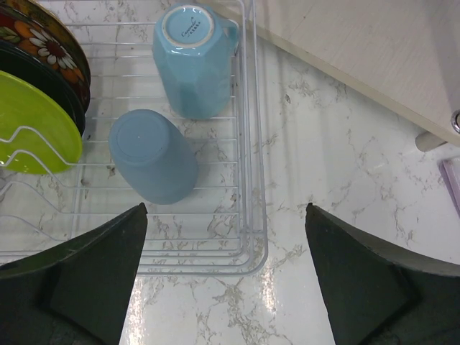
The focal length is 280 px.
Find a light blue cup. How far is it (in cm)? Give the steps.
Location: (195, 42)
Endpoints: (154, 58), (230, 65)
Size in pixels = √((230 − 154)² + (65 − 58)²) = 76 px
True size ≈ 7.4 cm
Depth = focal length × true size ÷ size in pixels = 280 × 7.4 ÷ 76 = 27.3 cm
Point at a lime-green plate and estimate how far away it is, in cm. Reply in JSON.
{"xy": [24, 106], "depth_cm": 26.4}
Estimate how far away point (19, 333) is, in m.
0.063
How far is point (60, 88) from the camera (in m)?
0.271
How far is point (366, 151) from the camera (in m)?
0.361
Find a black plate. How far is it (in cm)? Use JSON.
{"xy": [18, 64], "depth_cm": 25.0}
